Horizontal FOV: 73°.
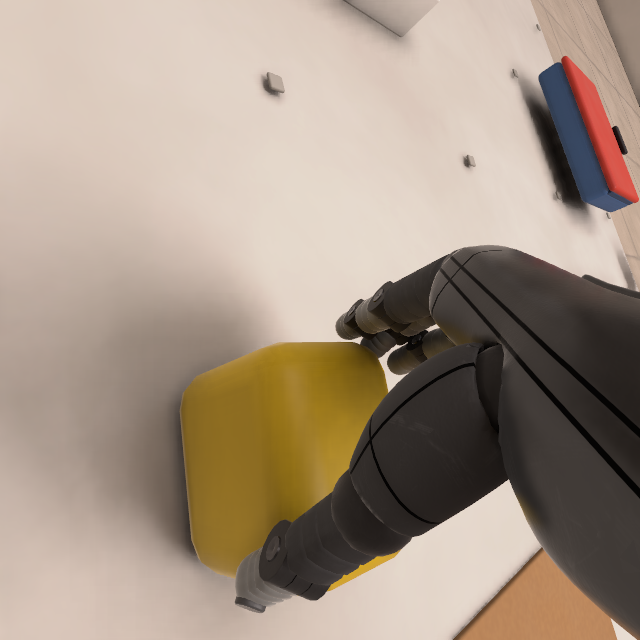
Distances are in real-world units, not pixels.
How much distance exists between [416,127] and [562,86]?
0.392 m

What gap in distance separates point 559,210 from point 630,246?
496mm

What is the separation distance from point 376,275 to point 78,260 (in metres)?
0.190

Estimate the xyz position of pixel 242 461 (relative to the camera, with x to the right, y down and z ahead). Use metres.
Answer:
(-0.025, 0.046, 0.140)

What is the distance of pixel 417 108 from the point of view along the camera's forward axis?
16.83 inches

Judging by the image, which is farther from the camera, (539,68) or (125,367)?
(539,68)

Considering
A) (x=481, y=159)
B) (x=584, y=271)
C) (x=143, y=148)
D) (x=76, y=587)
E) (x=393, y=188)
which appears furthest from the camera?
(x=584, y=271)

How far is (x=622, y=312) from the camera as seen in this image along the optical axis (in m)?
0.062

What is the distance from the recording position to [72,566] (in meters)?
0.150

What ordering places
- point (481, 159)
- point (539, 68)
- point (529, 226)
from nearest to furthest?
point (481, 159)
point (529, 226)
point (539, 68)

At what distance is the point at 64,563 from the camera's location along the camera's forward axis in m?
0.148

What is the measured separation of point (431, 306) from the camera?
105mm

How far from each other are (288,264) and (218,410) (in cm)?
12.3

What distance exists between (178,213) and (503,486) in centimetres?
30.5

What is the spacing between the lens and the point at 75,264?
17.8 centimetres

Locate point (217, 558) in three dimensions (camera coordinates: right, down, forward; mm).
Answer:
(-36, 84, 153)

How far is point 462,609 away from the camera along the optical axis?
26.9 cm

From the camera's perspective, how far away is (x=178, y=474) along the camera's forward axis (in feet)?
0.595

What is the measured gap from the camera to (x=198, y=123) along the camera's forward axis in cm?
24.2

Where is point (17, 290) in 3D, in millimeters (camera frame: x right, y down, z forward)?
(-113, -11, 162)

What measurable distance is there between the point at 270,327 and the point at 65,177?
115 mm

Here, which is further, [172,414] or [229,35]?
[229,35]

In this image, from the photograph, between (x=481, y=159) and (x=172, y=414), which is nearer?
(x=172, y=414)
